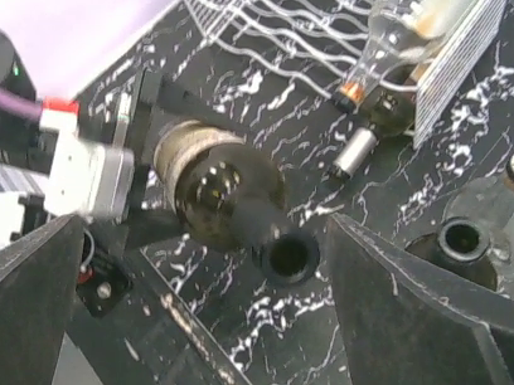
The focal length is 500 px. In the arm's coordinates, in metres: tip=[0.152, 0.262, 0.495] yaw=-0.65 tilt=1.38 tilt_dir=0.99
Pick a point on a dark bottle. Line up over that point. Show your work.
Dark bottle: pixel (224, 190)
Spot straight below the gripper: (344, 374)
Gap right in the image ≈ -0.032 m
Gap up in the image ≈ 0.075 m
Image right, in the arm's axes = (cos(yaw), sin(yaw)) = (cos(-0.65), sin(-0.65)) = (0.796, -0.605)
Image up, in the arm's axes = (-sin(yaw), cos(yaw)) = (0.605, 0.796)
Move = gap right × image right + gap up × image up = -0.032 × (0.796, -0.605) + 0.075 × (0.605, 0.796) = (0.020, 0.079) m
Goal = tip + move = (0.152, 0.262) + (0.020, 0.079) = (0.172, 0.341) m
Distance to move = √(0.020² + 0.079²) = 0.081 m
Lined up to begin with (within 0.02 m)? 0.081 ≥ 0.02, so no
